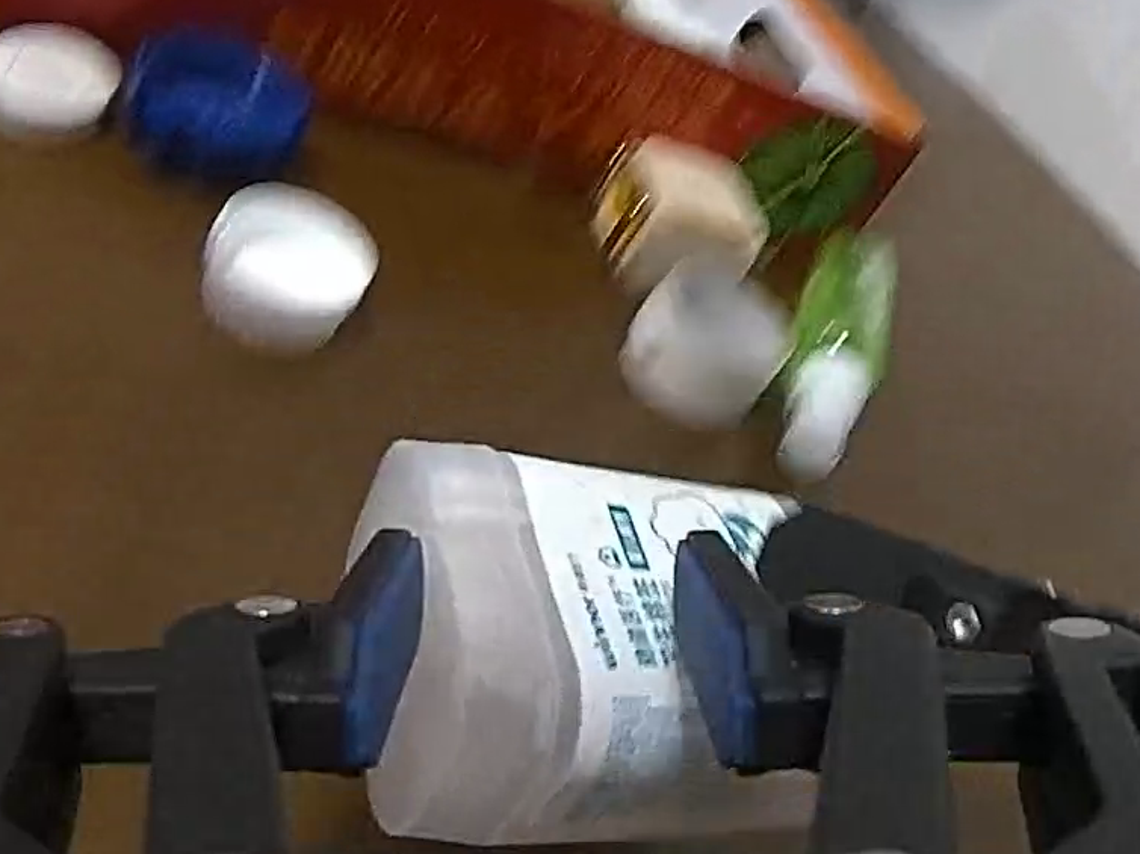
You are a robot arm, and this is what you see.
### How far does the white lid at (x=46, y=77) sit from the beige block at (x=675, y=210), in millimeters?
192 millimeters

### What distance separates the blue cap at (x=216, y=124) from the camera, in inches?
11.6 inches

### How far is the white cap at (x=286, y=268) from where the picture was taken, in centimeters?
26.6 centimeters

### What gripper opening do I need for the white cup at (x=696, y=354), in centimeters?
4.4 centimeters

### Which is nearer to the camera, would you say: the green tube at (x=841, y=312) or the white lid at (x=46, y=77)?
the white lid

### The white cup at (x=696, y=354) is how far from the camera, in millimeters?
317 millimeters

